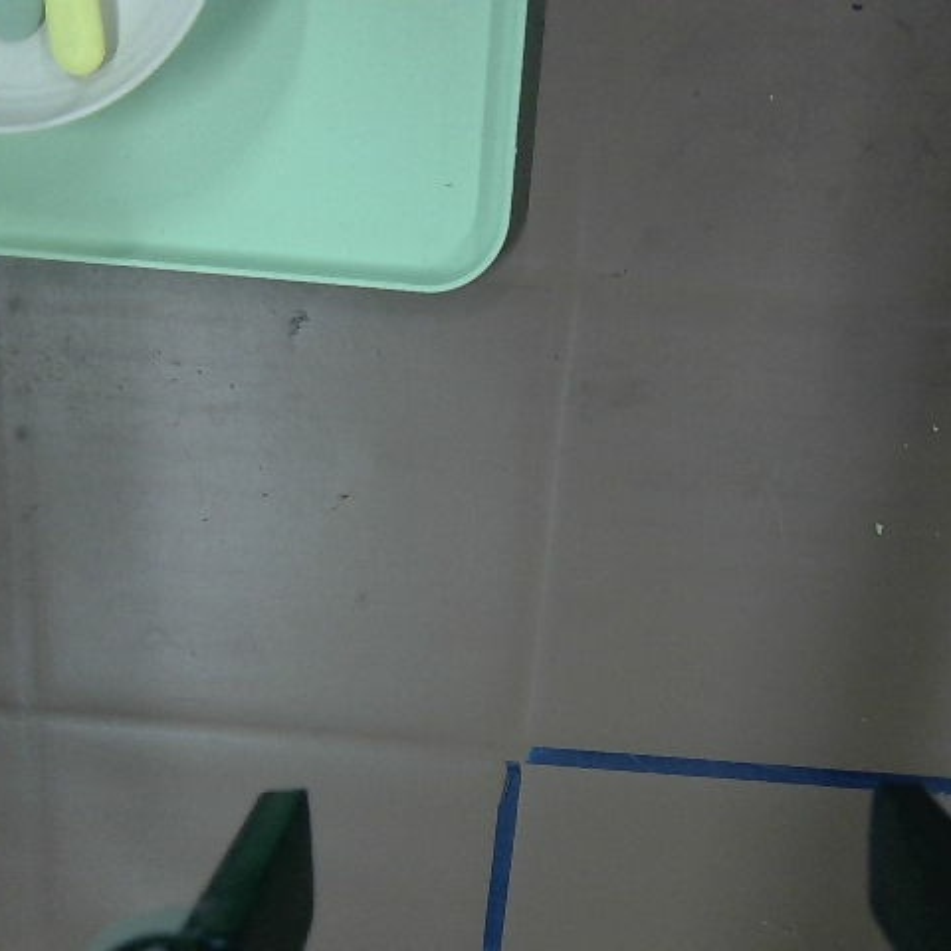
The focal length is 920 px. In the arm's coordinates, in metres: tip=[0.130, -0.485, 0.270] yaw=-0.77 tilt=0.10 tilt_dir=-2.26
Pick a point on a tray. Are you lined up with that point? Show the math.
Tray: at (317, 139)
Going straight down, the gripper lands at: (542, 485)
Offset right in the picture ≈ -0.092 m
Offset up in the picture ≈ 0.152 m
Picture right, in the arm's axes = (cos(yaw), sin(yaw)) = (cos(-0.77), sin(-0.77)) = (0.718, -0.696)
Picture up, in the arm's axes = (-sin(yaw), cos(yaw)) = (0.696, 0.718)
Move = offset right × picture right + offset up × picture up = -0.092 × (0.718, -0.696) + 0.152 × (0.696, 0.718) = (0.040, 0.173) m
Goal = tip + move = (0.130, -0.485) + (0.040, 0.173) = (0.170, -0.312) m
Distance to move = √(0.040² + 0.173²) = 0.178 m
Lined up (within 0.02 m)? 0.178 ≥ 0.02, so no
